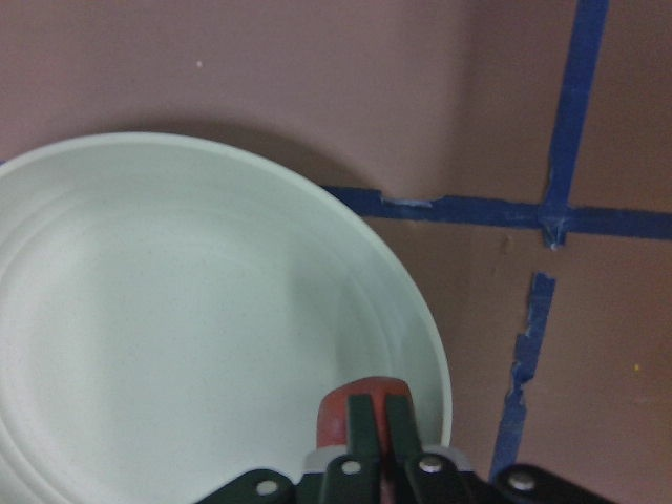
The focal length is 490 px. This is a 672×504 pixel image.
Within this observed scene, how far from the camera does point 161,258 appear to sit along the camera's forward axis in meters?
0.181

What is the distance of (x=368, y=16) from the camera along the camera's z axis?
160 mm

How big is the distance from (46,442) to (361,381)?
0.144 meters

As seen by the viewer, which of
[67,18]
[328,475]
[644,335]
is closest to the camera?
[328,475]

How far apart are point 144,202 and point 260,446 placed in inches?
4.22

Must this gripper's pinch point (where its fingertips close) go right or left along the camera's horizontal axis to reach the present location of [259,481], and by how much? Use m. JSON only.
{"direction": "left", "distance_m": 0.030}

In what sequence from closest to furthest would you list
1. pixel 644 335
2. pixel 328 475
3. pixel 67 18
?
pixel 328 475, pixel 67 18, pixel 644 335

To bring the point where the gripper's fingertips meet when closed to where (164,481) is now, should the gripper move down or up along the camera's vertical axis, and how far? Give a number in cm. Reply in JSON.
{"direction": "down", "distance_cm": 3.9}

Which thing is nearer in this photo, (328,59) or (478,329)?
(328,59)

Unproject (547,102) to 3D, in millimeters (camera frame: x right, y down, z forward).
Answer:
(71, -52, 166)

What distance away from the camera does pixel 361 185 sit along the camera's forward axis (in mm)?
176

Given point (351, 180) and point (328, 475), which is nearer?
point (328, 475)

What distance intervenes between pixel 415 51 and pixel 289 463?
164mm

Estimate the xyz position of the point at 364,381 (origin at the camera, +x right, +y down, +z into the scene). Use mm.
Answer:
(8, 40, 151)

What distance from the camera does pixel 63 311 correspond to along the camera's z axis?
187 millimetres

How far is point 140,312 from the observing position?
186 mm

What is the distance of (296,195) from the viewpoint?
0.161 metres

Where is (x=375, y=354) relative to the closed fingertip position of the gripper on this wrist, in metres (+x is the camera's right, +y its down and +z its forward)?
(0.001, -0.020, 0.023)

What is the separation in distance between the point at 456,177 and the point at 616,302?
80mm

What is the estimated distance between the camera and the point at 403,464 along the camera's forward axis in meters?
0.117

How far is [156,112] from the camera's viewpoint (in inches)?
6.71

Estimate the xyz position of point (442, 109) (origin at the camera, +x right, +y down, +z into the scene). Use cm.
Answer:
(3.6, -5.0, 16.8)

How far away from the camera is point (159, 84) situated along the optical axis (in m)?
0.168

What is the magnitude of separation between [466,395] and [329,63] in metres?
0.138

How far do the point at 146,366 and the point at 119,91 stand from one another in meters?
0.103

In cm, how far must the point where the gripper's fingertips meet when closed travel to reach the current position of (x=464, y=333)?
5.5
